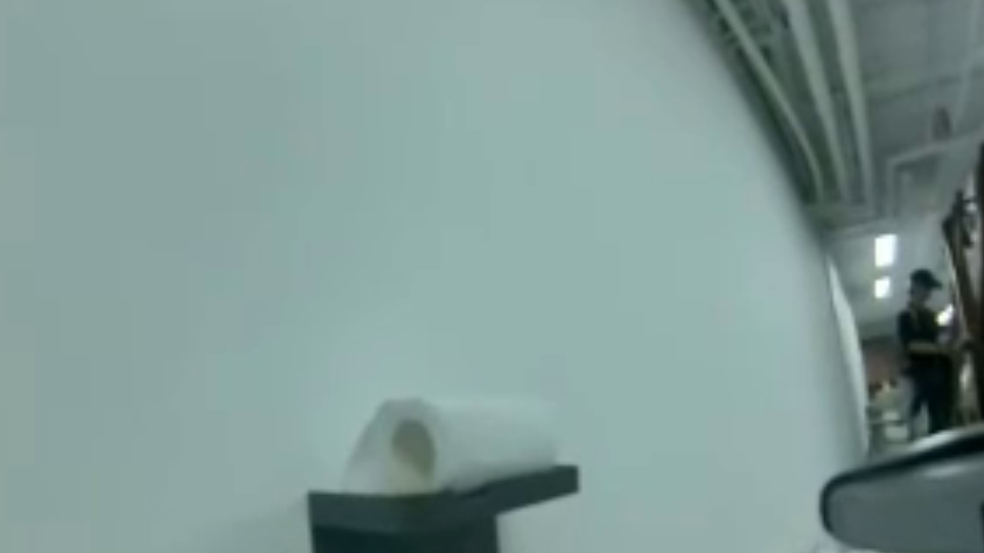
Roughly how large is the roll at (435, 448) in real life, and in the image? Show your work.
True size ≈ 12.5 cm
Edges: (358, 448), (558, 448)
Size in the image = 558 - 358 = 200 px
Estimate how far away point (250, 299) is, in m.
0.28
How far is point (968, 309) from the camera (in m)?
3.88
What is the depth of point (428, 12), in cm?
46.2
